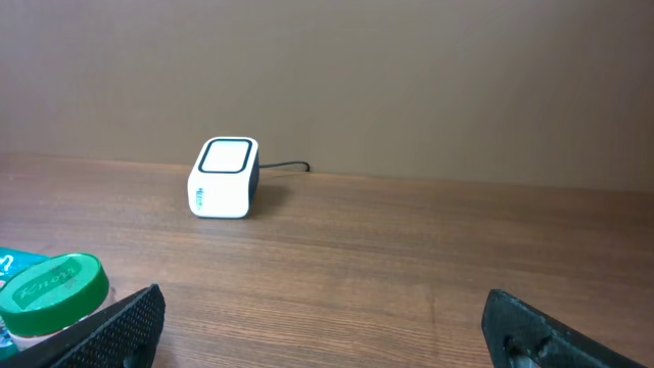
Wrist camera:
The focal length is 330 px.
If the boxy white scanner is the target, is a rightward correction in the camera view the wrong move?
yes
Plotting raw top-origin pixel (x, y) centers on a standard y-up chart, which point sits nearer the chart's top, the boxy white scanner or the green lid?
the green lid
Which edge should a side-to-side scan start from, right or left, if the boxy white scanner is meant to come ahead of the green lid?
right
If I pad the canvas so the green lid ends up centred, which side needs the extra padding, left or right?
left
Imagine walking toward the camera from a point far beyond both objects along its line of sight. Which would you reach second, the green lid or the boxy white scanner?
the green lid
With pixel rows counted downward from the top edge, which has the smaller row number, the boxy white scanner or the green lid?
the boxy white scanner
